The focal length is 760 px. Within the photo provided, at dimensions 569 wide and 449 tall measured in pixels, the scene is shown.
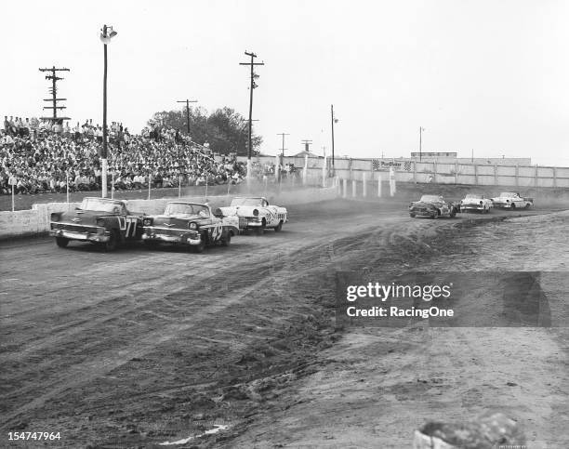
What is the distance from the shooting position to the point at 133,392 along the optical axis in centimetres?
721

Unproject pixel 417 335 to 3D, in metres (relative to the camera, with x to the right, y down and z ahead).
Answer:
(1.72, 1.43, 9.84)

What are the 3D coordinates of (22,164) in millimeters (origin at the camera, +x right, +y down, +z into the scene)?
(-11201, -2586, 32594)

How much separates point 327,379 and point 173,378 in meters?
1.58

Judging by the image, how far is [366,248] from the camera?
72.2 feet

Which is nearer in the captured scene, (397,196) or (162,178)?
(162,178)

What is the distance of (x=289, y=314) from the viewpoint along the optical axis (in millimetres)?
11656

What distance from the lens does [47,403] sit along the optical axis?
6.76 m

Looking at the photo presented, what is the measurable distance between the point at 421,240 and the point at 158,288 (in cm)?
1352

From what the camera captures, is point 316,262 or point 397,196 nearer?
point 316,262

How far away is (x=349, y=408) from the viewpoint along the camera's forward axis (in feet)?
21.4

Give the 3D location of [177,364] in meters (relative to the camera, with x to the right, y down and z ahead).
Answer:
(-1.18, 1.54, 8.37)

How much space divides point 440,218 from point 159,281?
25777 mm

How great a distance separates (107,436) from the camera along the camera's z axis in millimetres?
5938

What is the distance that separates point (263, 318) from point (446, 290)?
166 inches

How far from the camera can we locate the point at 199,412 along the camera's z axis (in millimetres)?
6637

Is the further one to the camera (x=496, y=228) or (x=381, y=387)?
(x=496, y=228)

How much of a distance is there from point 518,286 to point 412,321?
4.08m

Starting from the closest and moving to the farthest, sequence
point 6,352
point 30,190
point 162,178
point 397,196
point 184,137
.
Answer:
point 6,352 < point 30,190 < point 162,178 < point 184,137 < point 397,196

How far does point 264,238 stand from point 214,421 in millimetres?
18748

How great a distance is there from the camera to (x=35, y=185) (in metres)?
31.8

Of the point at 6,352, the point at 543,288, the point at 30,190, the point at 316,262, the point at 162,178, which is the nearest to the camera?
the point at 6,352

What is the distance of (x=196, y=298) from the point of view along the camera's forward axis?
12898mm
